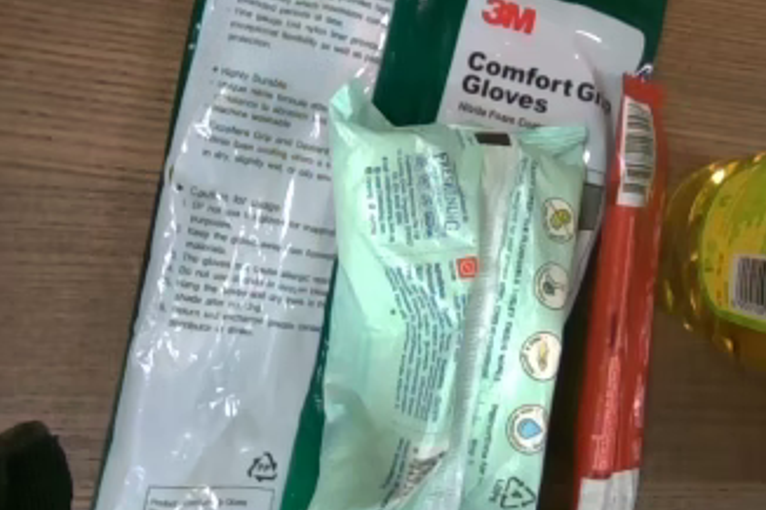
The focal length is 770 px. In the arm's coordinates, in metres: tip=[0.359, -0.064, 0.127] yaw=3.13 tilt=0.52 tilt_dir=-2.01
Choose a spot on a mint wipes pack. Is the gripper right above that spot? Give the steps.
Mint wipes pack: pixel (457, 196)
Spot straight below the gripper: (371, 325)
Gap right in the image ≈ 0.020 m
Gap up in the image ≈ 0.034 m
Image right, in the arm's axes = (cos(yaw), sin(yaw)) = (cos(3.13), sin(3.13)) = (-1.000, 0.012)
Image up, in the arm's axes = (-sin(yaw), cos(yaw)) = (-0.012, -1.000)
Move = gap right × image right + gap up × image up = 0.020 × (-1.000, 0.012) + 0.034 × (-0.012, -1.000) = (-0.020, -0.034) m
Target = tip + move = (0.359, -0.064) + (-0.020, -0.034) = (0.339, -0.098) m
Length of the move = √((-0.020)² + (-0.034)²) = 0.039 m
Lined up (within 0.02 m)? 0.039 ≥ 0.02, so no
